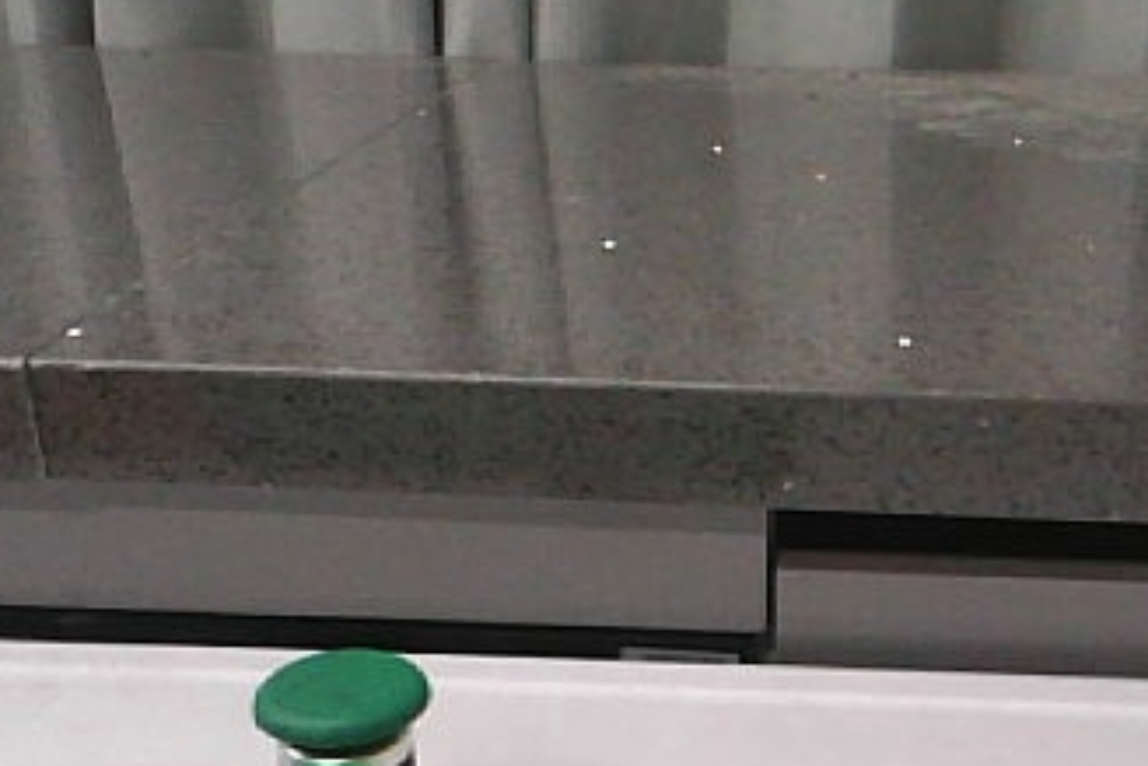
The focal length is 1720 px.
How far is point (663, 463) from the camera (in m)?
0.522
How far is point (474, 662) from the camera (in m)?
0.556
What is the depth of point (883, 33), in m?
0.943
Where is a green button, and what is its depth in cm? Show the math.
Pixel: (334, 701)
Endpoints: (257, 713), (427, 689)
Apparent size = √((427 - 257)² + (713 - 689)²) = 172 px
True size ≈ 3.7 cm
Depth = focal length × true size / apparent size = 1720 × 3.7 / 172 = 37.0 cm
